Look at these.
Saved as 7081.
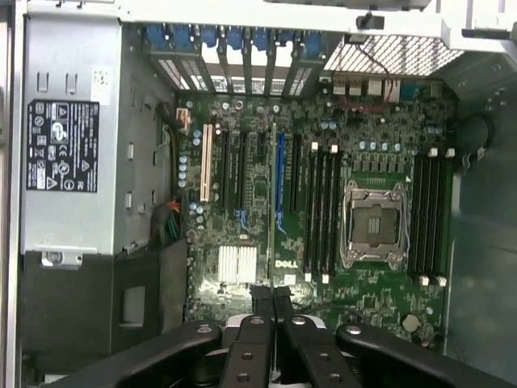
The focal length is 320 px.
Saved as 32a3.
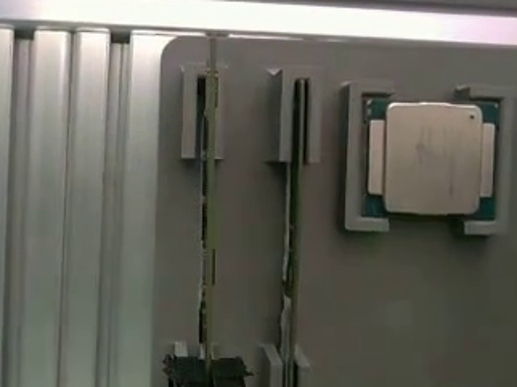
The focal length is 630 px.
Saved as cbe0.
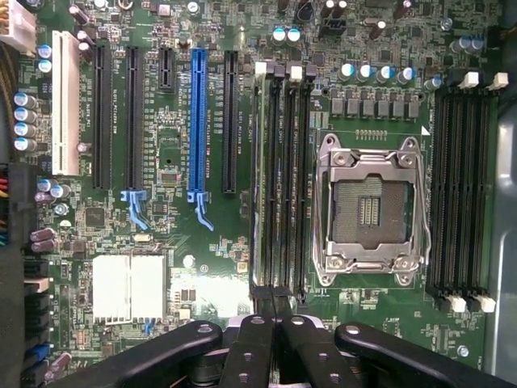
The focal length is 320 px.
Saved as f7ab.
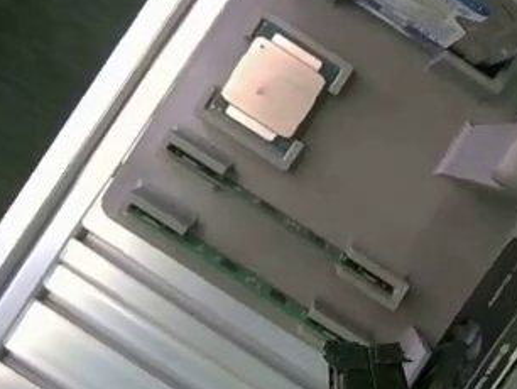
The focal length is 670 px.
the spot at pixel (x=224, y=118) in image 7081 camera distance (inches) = 14.5
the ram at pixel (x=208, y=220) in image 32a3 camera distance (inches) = 10.0
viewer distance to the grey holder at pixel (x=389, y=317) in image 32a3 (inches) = 10.5
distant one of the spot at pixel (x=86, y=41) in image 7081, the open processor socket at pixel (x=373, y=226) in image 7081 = open processor socket at pixel (x=373, y=226) in image 7081
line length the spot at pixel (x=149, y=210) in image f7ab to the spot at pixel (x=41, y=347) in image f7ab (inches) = 4.2
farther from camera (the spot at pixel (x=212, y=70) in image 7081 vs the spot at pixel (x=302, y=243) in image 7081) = spot at pixel (x=302, y=243) in image 7081
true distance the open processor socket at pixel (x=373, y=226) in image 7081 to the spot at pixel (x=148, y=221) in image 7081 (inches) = 9.8
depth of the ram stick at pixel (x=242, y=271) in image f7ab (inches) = 14.0
